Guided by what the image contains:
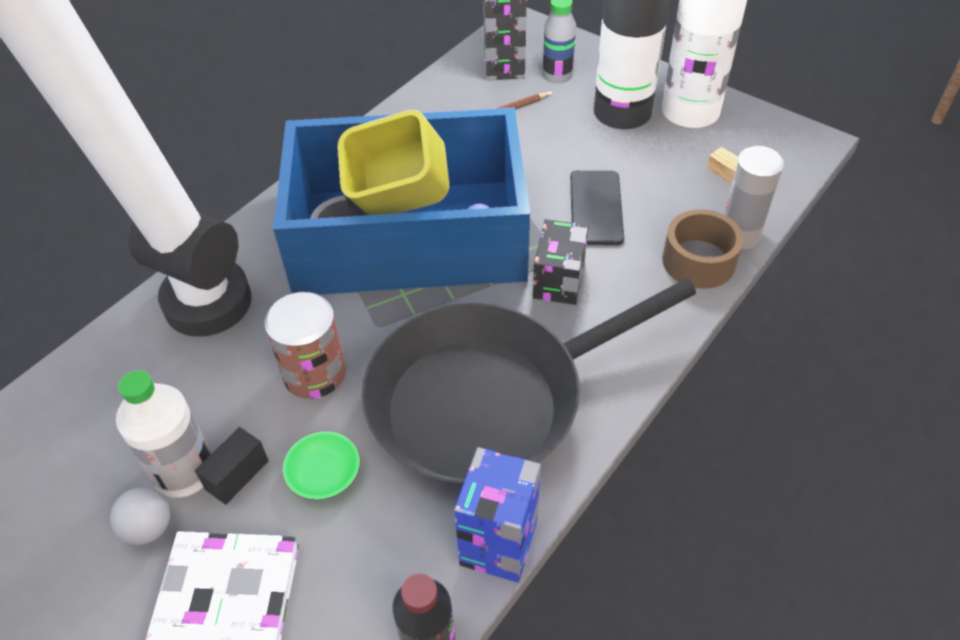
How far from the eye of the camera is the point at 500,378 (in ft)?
3.359

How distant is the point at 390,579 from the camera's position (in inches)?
34.53

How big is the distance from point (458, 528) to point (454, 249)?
37.6cm

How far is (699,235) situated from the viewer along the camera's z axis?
1.155 metres

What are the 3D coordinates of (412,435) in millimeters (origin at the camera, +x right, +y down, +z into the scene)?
(-75, 128, 978)

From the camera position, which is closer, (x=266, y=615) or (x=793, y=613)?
(x=266, y=615)

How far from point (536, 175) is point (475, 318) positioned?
0.983 ft

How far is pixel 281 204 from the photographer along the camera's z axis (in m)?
1.049

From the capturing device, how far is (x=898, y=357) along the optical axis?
1813mm

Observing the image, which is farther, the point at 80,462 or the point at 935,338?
the point at 935,338

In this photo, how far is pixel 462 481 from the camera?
2.933 ft

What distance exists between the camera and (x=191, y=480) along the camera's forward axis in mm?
925

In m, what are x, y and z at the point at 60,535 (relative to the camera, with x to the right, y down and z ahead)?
(-0.436, 0.224, 0.915)

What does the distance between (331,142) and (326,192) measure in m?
0.090

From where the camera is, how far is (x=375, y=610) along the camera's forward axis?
85.7cm

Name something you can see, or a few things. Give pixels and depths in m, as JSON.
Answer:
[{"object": "bin", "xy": [393, 161], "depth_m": 1.095}, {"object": "bowl", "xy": [321, 465], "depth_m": 0.956}]

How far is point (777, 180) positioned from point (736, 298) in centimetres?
15.1

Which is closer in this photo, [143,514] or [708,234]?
[143,514]
